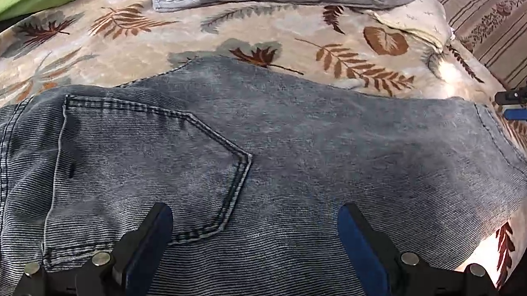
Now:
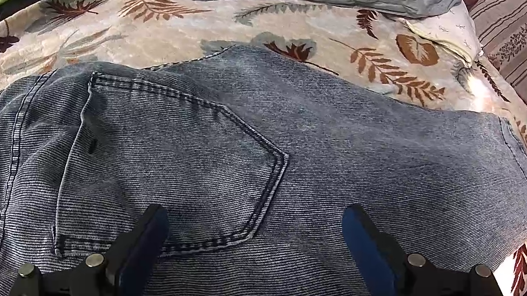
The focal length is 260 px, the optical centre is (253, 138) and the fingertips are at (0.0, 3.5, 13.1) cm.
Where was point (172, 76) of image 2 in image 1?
[139, 91]
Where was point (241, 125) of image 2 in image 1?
[207, 131]
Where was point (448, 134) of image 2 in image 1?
[415, 124]
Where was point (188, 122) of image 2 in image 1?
[157, 133]
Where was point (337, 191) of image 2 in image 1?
[302, 185]
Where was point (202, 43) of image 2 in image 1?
[169, 56]
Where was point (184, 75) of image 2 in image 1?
[151, 89]
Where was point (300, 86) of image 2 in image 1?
[263, 90]
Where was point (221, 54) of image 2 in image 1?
[186, 66]
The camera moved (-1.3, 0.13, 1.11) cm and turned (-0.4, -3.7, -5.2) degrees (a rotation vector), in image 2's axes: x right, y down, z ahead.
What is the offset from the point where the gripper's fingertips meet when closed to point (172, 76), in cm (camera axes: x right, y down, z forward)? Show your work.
In image 1: (139, 91)
Lens distortion: small
Without the rotation = (139, 91) rotated by (0.4, 3.7, 5.2) degrees = (163, 81)
Shift in x = 163 - 172 = -9 px, too small to triangulate
Depth by eye: about 17.7 cm
Right of the camera: about -5.8 cm
Down from the camera: about -4.5 cm
Offset = (right, down, depth) - fingertips = (-5.8, -4.5, 17.7) - (0.0, 3.5, 13.1) = (-5.8, -8.0, 4.6) cm
Is that point where the fingertips would close? no
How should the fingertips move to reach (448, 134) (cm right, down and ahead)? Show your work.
In image 1: (415, 124)
Lens distortion: too large to triangulate
Depth by eye: about 21.9 cm
Right of the camera: about 20.7 cm
Down from the camera: about -0.4 cm
Offset = (right, down, depth) - fingertips = (20.7, -0.4, 21.9) - (0.0, 3.5, 13.1) = (20.7, -3.9, 8.8) cm
Is that point where the fingertips would close? no
